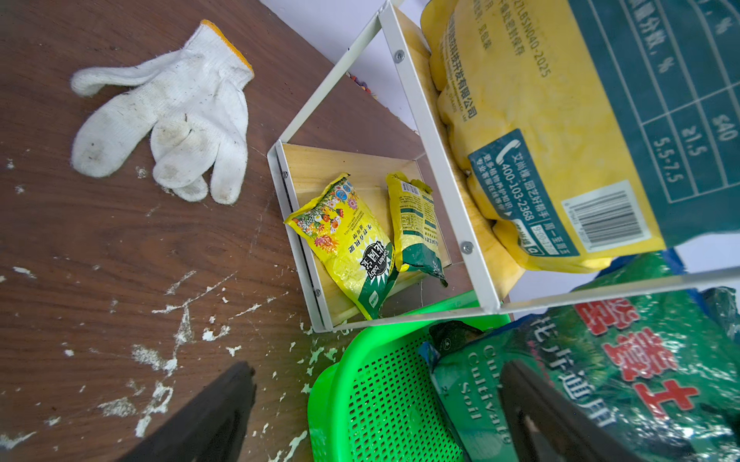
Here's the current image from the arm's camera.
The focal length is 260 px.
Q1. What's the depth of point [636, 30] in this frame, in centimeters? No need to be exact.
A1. around 10 centimeters

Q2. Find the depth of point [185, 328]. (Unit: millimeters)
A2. around 210 millimeters

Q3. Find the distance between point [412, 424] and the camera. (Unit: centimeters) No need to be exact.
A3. around 33 centimeters

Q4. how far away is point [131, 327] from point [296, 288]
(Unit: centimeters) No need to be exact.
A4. around 13 centimeters

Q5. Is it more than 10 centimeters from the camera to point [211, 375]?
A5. yes

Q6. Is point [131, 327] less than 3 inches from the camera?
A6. no

